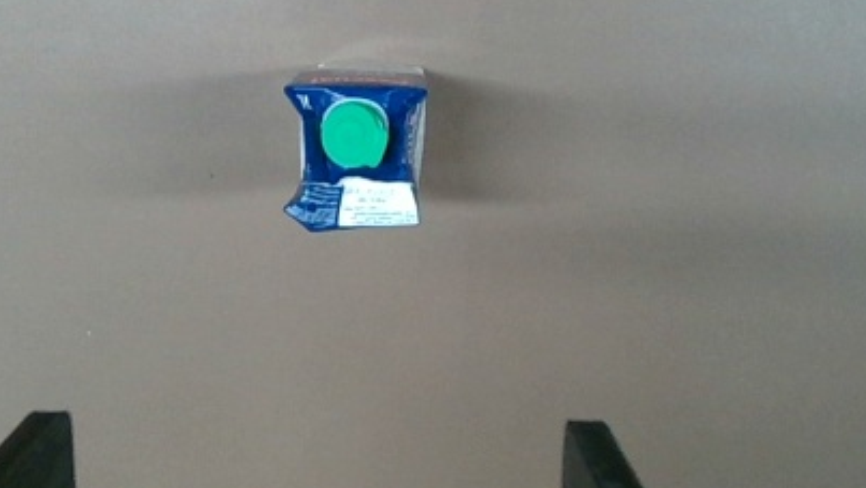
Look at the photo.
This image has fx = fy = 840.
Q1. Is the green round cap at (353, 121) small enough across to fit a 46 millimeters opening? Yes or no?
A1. Yes.

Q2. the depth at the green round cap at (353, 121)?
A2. 15.4 inches.

